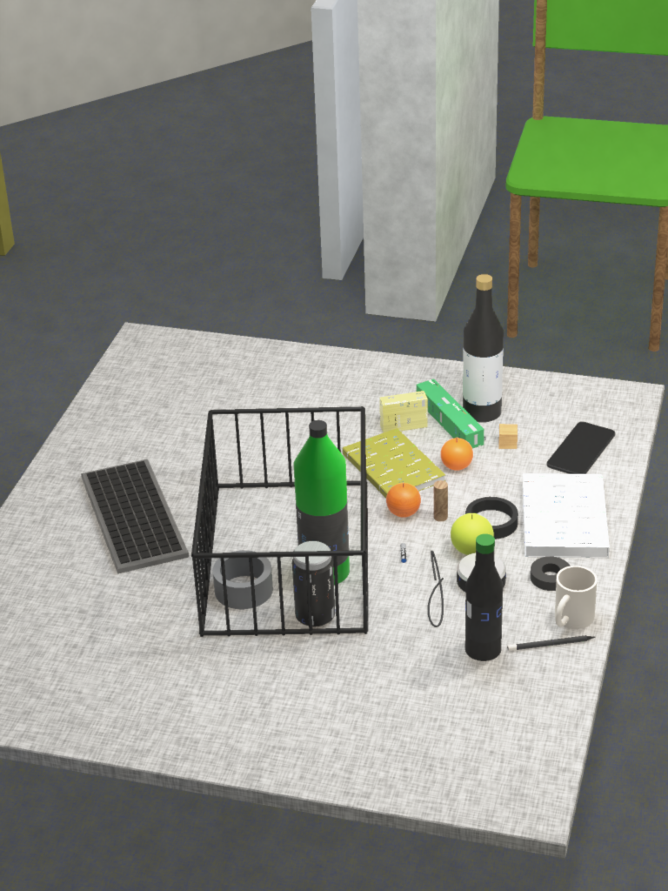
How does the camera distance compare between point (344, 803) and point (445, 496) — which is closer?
point (344, 803)

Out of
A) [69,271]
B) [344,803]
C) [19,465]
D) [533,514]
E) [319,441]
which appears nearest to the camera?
[344,803]

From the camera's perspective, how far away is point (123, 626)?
3086mm

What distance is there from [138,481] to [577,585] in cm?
85.4

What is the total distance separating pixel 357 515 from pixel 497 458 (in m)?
0.312

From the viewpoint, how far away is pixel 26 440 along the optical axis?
4.594 meters

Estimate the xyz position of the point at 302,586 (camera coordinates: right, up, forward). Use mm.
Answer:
(-53, -234, 3016)

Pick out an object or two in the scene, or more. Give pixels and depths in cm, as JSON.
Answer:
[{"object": "keyboard", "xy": [134, 516], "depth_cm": 330.4}]

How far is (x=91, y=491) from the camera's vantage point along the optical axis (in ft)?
11.073

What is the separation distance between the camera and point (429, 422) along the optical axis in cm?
354.3

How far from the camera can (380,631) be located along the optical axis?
3054 mm

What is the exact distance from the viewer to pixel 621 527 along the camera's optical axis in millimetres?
3258

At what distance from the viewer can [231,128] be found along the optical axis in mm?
6008

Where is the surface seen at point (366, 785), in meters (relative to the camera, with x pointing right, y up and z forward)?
(0.050, -0.517, 2.770)

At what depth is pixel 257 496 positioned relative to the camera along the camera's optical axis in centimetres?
336.8

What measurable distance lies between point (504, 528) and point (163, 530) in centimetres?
61.0

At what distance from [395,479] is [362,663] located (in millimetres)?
484

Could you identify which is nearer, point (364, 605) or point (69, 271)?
point (364, 605)
